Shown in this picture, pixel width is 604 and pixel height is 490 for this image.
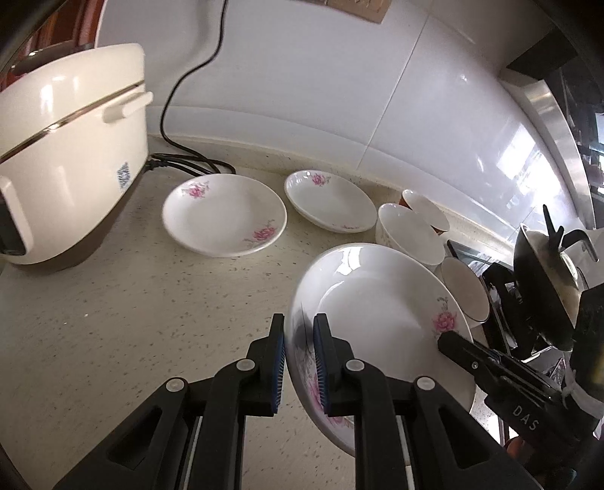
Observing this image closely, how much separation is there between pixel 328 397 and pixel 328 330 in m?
0.036

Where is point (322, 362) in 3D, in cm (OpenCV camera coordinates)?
(0.8, 4.0, 8.1)

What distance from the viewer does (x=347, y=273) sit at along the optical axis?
0.149m

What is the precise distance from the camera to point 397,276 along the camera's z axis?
6.43 inches

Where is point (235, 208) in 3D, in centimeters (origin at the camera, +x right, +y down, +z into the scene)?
(-9.0, -6.8, 31.0)

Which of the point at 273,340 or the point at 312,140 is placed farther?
the point at 312,140

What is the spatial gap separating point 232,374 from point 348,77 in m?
0.382

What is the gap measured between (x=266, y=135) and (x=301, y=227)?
0.171 m

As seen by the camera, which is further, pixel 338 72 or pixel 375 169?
pixel 375 169

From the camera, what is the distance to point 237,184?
12.53 inches

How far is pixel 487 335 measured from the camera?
0.286 m

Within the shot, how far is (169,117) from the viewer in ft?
0.965

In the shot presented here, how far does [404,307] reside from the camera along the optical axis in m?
0.156

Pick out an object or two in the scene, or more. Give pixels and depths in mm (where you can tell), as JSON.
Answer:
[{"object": "dark wok", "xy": [544, 286]}, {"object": "tiled wall", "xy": [321, 75], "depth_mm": 267}, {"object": "speckled counter", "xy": [132, 320], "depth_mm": 180}, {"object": "white floral plate", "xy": [381, 301], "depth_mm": 153}, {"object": "cream rice cooker", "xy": [68, 158]}]

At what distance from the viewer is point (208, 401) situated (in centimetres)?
5.6

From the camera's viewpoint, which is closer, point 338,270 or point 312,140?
point 338,270

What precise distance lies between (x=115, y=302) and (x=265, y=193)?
240mm

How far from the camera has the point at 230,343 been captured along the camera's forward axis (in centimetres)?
20.1
